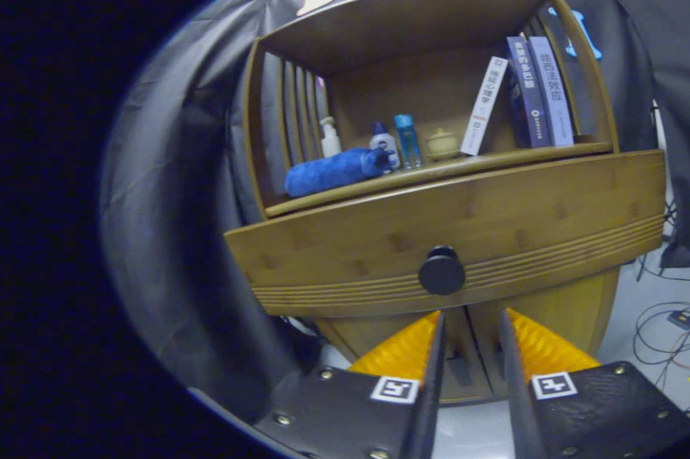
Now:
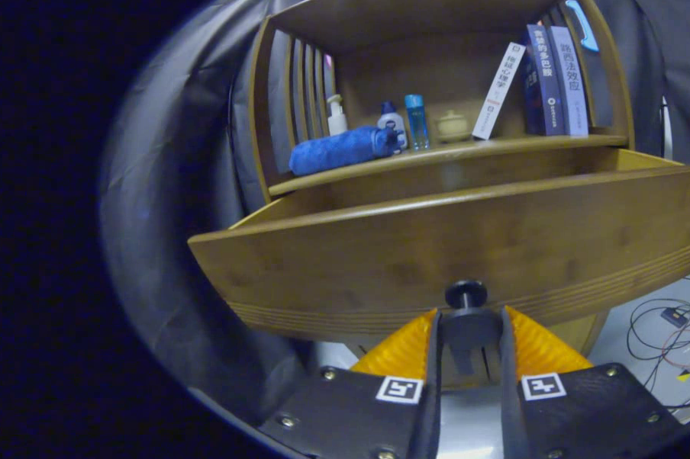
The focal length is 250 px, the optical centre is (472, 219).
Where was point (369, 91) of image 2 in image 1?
[360, 113]
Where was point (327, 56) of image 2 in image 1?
[319, 78]
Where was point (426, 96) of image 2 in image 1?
[415, 115]
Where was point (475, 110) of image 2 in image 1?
[462, 127]
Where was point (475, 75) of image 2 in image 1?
[462, 91]
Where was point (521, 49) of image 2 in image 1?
[504, 62]
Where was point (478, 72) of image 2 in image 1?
[464, 88]
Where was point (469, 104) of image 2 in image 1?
[457, 121]
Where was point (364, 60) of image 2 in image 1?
[354, 82]
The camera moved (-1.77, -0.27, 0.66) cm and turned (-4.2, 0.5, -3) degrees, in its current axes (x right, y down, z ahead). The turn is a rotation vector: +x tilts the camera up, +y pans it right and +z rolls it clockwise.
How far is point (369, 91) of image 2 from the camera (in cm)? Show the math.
In image 1: (360, 113)
Lens distortion: too large to triangulate
Estimated depth ≈ 53.3 cm
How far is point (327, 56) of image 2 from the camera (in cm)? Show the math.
In image 1: (319, 78)
Lens distortion: too large to triangulate
Estimated depth ≈ 43.7 cm
